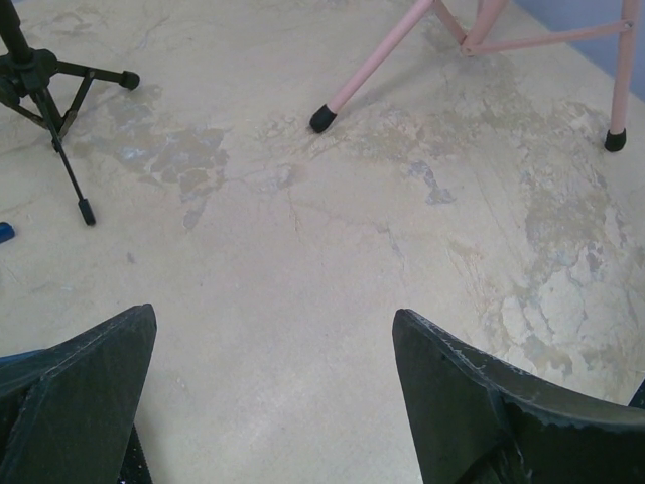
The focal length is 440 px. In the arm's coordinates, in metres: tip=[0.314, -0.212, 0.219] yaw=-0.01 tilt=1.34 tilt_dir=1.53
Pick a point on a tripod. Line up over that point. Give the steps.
Tripod: pixel (26, 68)
Going straight down, the gripper lands at: (250, 406)
Error right in the image ≈ -0.178 m
Error up in the image ≈ 0.213 m
Image right, in the arm's axes = (cos(yaw), sin(yaw)) = (cos(-0.01), sin(-0.01)) = (1.000, -0.010)
Image up, in the arm's axes = (-sin(yaw), cos(yaw)) = (0.010, 1.000)
Move = error right * image right + error up * image up = -0.178 * (1.000, -0.010) + 0.213 * (0.010, 1.000) = (-0.176, 0.215) m
New position = tip + move = (0.314, -0.212) + (-0.176, 0.215) = (0.138, 0.003) m
Length of the move = sqrt((-0.176)^2 + 0.215^2) = 0.278 m
Lined up already (within 0.02 m)? 0.278 >= 0.02, so no
